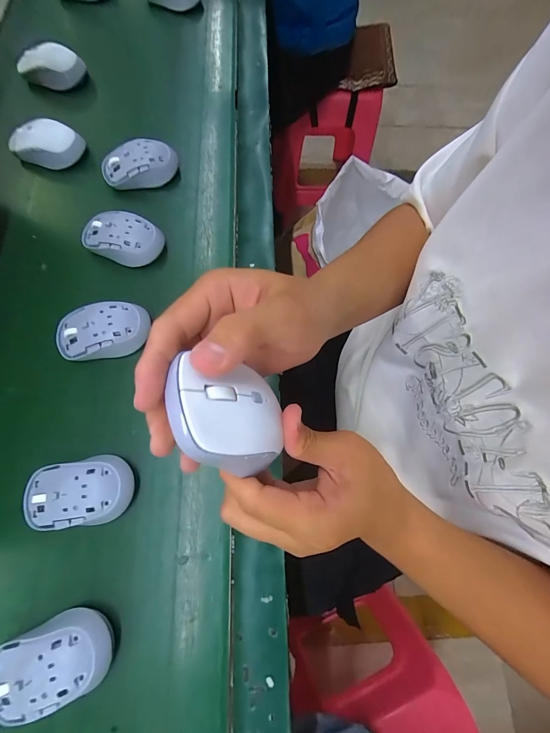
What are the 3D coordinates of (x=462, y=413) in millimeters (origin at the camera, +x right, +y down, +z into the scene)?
(164, 41, 273)

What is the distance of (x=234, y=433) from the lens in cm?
15.0

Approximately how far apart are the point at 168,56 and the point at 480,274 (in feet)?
2.572

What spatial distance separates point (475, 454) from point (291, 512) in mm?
188

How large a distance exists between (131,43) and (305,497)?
2.822 feet

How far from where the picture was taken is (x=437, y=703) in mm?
504

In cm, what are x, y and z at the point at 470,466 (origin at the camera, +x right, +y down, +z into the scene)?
(17.1, 8.7, 27.3)

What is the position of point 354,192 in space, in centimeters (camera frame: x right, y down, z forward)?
(19.4, -42.2, 75.4)

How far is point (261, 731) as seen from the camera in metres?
0.266

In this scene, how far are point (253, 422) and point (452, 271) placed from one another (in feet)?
0.668

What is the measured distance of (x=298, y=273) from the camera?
687mm

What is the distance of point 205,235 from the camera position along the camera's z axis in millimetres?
416

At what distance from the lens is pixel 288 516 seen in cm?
17.4

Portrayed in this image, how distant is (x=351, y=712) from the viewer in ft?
1.713

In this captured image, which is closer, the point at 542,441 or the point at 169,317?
the point at 169,317

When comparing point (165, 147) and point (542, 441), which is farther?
point (165, 147)

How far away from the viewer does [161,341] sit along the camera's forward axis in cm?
15.1

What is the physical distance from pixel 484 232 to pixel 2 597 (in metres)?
1.538

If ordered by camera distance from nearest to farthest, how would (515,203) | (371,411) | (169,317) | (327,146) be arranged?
(169,317) → (515,203) → (371,411) → (327,146)

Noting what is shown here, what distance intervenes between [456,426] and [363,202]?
66.7 cm

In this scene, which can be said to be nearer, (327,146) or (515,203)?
(515,203)

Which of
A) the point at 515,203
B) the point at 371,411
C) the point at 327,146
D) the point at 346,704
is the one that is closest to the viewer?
the point at 515,203

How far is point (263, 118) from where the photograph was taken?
470 millimetres
